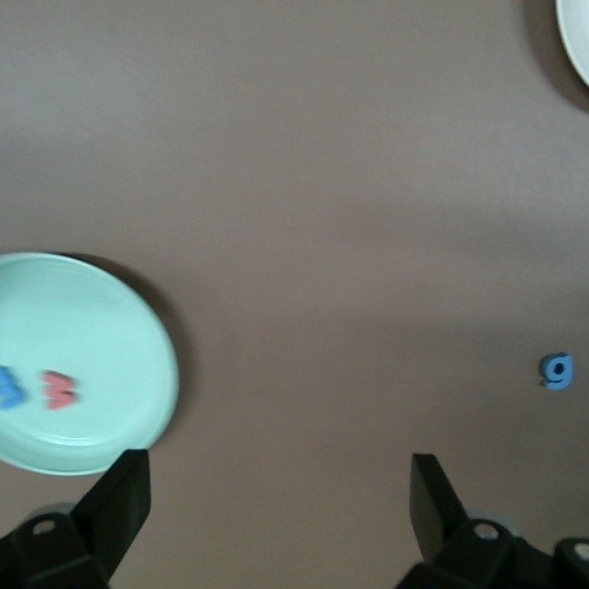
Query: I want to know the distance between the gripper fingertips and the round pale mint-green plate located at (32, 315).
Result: 327 millimetres
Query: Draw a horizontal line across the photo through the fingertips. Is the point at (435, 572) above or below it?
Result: below
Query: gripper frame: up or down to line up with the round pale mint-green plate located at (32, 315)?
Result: up
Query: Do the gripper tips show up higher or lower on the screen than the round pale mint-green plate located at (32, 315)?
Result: lower
